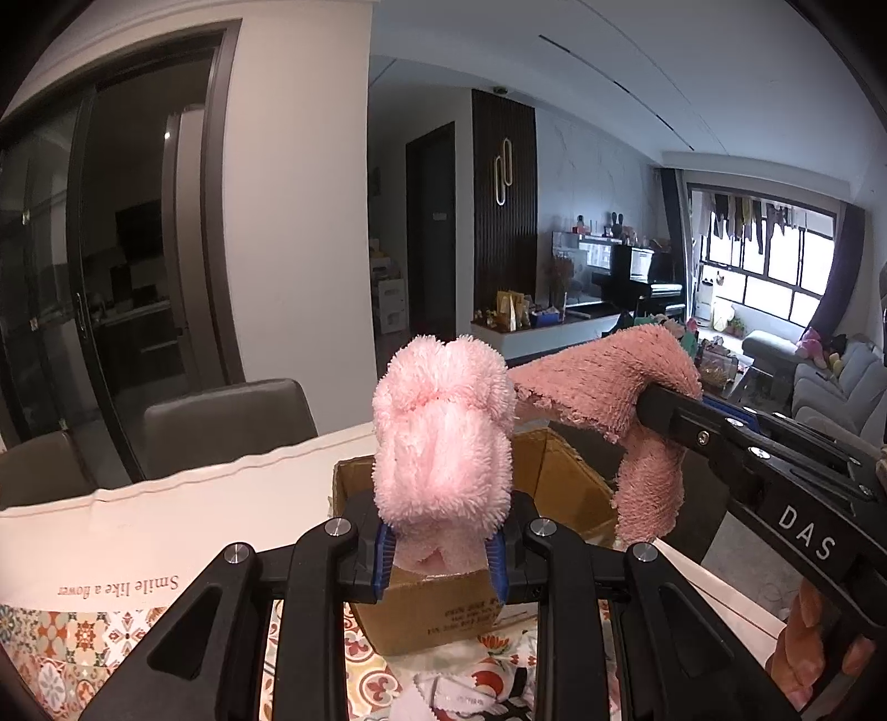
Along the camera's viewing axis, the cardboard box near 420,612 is 20.9 centimetres out.
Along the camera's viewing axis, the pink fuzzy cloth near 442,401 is 8.5 centimetres out.
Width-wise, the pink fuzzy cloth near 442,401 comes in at 3.5 centimetres.
